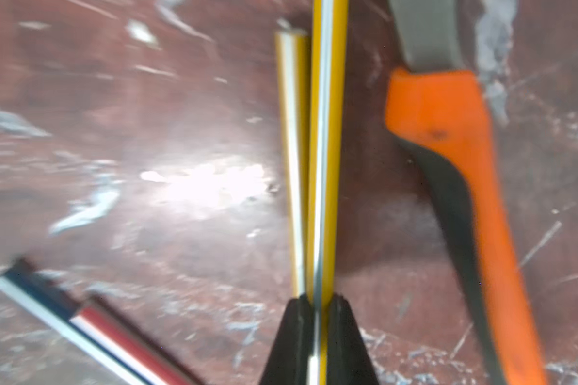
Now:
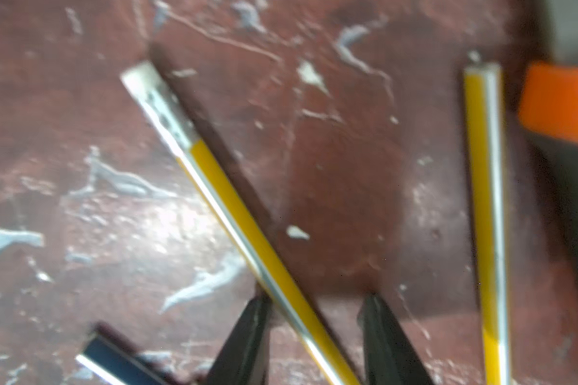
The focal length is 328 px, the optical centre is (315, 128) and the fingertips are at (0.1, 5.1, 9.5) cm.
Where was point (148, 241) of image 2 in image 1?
[30, 173]
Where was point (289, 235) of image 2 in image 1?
[147, 179]
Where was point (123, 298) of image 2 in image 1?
[18, 223]
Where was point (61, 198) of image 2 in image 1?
out of view
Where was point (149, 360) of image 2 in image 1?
[47, 278]
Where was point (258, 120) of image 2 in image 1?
[103, 72]
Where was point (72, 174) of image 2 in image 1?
out of view
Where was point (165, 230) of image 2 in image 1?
[43, 165]
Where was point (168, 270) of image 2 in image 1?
[51, 201]
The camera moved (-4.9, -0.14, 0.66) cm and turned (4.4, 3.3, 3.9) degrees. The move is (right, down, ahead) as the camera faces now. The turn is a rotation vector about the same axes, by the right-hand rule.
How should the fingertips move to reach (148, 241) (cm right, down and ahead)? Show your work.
Same point in image 1: (30, 173)
Lens distortion: small
With the camera's turn undone = (30, 173) rotated by (-4.4, -3.3, -3.9) degrees = (-5, 224)
Disparity in x = -5 - 148 = -153 px
Pixels from centre = -5 - 315 = -320 px
Depth = (focal length · move right - pixels from centre · move ahead) / disparity = (328 · (-4.9) - (-320) · 0.66) / (-153) = (-1607.2 - (-211.2)) / (-153) = -1396 / (-153) = 9.1 cm
Right of the camera ≈ -4.7 cm
Down from the camera ≈ 2.9 cm
From the fingertips = (right, down, depth) - fingertips = (-4.7, 2.9, 9.1) - (0.1, 5.1, 9.5) = (-4.8, -2.2, -0.4) cm
Between the fingers? no
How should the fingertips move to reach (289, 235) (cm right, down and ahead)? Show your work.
Same point in image 1: (147, 179)
Lens distortion: small
With the camera's turn undone = (147, 179) rotated by (-4.4, -3.3, -3.9) degrees = (124, 220)
Disparity in x = 124 - 289 = -165 px
Pixels from centre = 124 - 315 = -191 px
Depth = (focal length · move right - pixels from centre · move ahead) / disparity = (328 · (-4.9) - (-191) · 0.66) / (-165) = (-1607.2 - (-126.06)) / (-165) = -1481.14 / (-165) = 9.0 cm
Right of the camera ≈ -0.7 cm
Down from the camera ≈ 2.7 cm
From the fingertips = (right, down, depth) - fingertips = (-0.7, 2.7, 9.0) - (0.1, 5.1, 9.5) = (-0.8, -2.4, -0.5) cm
Between the fingers? no
